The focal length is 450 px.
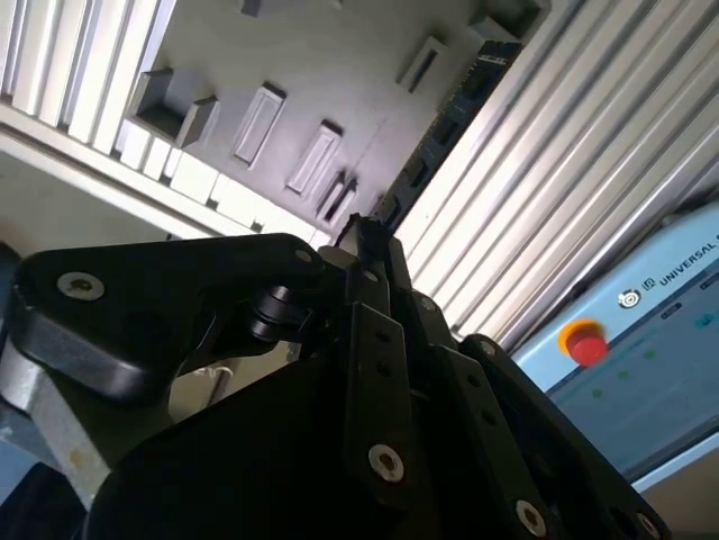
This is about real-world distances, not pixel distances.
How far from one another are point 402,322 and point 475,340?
2.0 centimetres

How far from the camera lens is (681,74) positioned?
1.009 ft

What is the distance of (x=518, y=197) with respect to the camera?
1.149ft

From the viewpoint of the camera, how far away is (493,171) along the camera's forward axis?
1.119 feet

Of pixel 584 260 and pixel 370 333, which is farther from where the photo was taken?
pixel 584 260

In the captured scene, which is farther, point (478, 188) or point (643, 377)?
point (643, 377)

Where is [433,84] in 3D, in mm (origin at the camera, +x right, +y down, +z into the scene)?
(52, -127, 305)

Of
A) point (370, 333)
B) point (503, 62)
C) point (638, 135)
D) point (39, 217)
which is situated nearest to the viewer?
point (370, 333)

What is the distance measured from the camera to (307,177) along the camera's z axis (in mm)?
330

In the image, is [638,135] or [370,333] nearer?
[370,333]

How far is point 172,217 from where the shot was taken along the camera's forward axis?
0.360 m

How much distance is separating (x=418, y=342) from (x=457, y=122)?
8.2 cm

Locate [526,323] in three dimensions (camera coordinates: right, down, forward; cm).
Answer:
(15.2, 4.9, 40.2)

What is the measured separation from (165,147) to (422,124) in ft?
0.631

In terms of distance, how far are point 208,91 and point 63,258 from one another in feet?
0.891

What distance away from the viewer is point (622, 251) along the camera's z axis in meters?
0.369

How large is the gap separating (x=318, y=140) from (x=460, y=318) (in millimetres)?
203

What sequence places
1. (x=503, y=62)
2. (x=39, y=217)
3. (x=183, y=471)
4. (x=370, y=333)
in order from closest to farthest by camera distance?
(x=183, y=471) < (x=370, y=333) < (x=503, y=62) < (x=39, y=217)

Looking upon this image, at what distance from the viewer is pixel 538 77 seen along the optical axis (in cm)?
31.0

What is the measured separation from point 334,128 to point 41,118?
0.219 meters

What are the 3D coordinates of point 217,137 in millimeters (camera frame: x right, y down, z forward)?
(-103, -96, 323)

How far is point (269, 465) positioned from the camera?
6.3cm

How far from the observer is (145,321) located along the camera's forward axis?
7.1 centimetres
